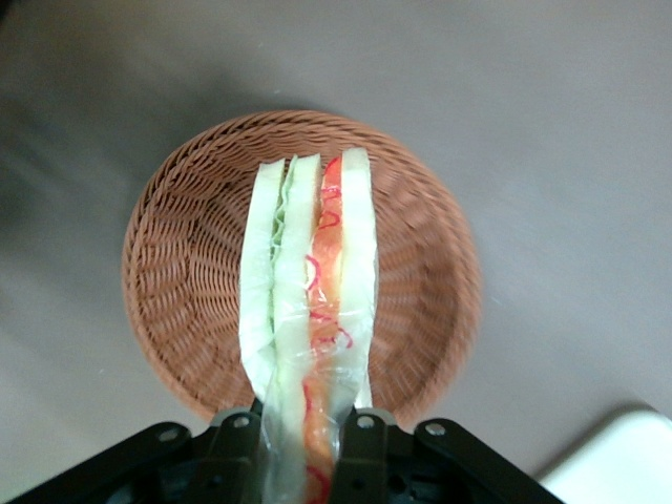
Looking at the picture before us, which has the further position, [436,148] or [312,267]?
[436,148]

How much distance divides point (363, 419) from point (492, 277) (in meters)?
0.28

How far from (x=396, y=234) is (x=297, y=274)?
0.22 m

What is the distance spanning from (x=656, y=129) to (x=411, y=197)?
0.664 feet

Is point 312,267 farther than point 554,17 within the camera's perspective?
No

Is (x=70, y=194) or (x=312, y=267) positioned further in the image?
(x=70, y=194)

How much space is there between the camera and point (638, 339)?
0.37 meters

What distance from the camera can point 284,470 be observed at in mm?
115

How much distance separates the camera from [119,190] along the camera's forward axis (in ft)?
1.22

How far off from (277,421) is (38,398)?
0.46 meters

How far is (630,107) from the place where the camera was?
0.32 m

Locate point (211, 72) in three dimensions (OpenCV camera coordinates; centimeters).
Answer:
(-10.6, -15.4, 33.8)

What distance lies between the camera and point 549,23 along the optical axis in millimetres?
307

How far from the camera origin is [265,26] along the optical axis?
32.5 cm

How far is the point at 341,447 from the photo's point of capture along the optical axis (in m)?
0.10

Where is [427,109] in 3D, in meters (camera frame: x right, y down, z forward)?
(0.072, -0.120, 0.331)

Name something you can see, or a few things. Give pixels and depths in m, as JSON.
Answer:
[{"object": "tray", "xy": [618, 468], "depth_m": 0.398}, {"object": "basket", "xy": [189, 263], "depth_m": 0.375}, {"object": "sandwich", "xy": [310, 284], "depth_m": 0.136}]

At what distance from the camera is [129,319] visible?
1.148 ft
